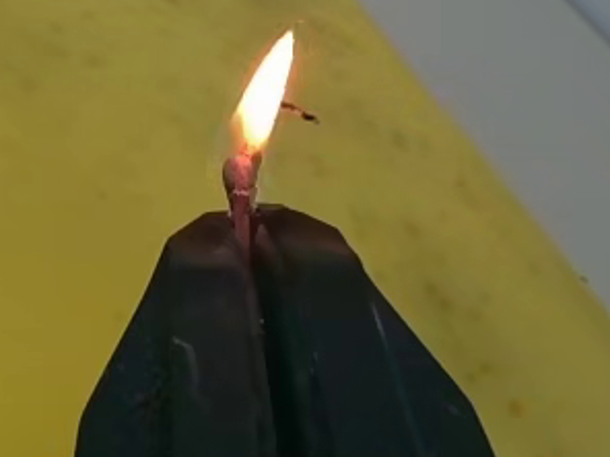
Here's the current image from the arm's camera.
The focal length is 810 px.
> Quick one: depth of the match seen at (242,198)?
[A] 189 millimetres [B] 97 millimetres [C] 365 millimetres
[B]
> Range to point (606,52)?
[A] 382 millimetres [B] 649 millimetres
[B]
> Where along the depth axis is point (155,285), counting from the camera?
[A] 38 millimetres [B] 77 millimetres
[B]
